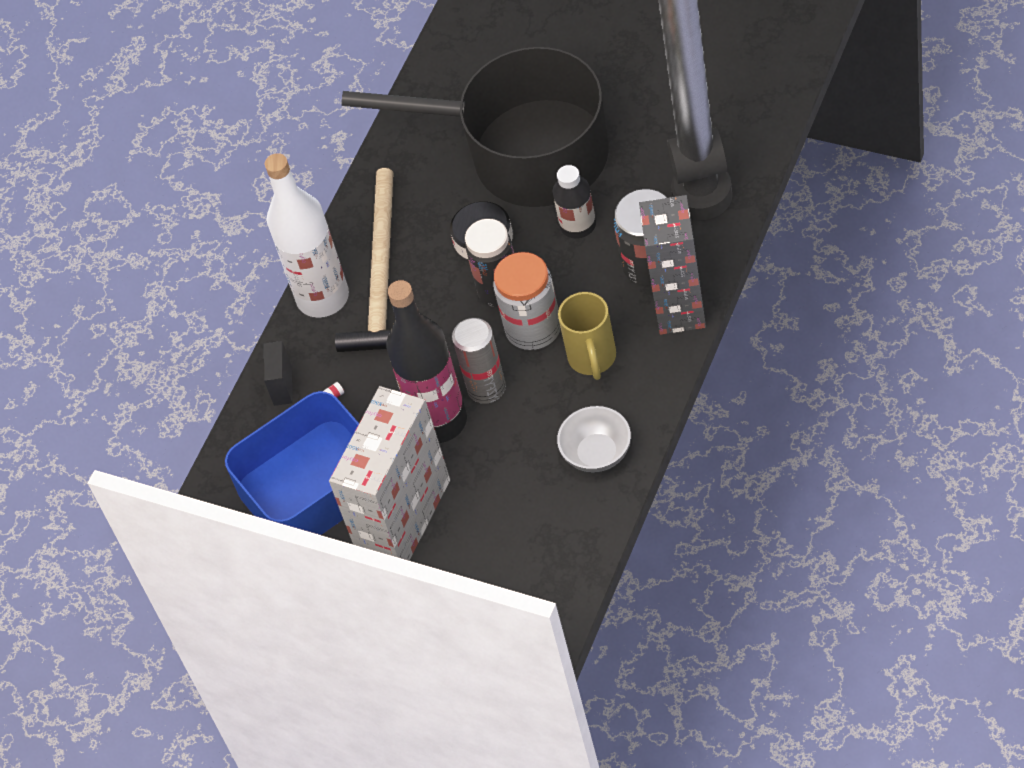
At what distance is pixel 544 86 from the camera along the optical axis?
3.80 metres

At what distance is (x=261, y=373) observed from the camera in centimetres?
363.6

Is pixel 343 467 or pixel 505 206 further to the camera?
pixel 505 206

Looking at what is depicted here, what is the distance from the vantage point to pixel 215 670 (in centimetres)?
369.8

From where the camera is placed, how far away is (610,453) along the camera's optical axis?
3.48 m

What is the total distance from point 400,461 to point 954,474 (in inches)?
47.20

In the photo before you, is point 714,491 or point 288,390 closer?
point 288,390

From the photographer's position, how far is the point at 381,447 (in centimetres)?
330.3

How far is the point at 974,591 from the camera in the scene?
13.284 ft

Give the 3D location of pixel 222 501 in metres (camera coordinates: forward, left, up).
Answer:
(3.529, 0.387, -0.157)

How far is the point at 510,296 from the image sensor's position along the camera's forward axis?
349.2cm

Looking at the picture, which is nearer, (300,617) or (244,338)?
(300,617)

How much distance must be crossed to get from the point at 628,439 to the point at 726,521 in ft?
2.52

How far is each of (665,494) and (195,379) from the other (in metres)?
0.84

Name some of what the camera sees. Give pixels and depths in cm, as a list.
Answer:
- bottle [573, 203]: 362.1 cm

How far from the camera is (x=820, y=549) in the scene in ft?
13.54

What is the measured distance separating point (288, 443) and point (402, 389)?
0.20 meters

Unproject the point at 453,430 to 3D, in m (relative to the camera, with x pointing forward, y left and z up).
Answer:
(3.519, 0.078, -0.062)
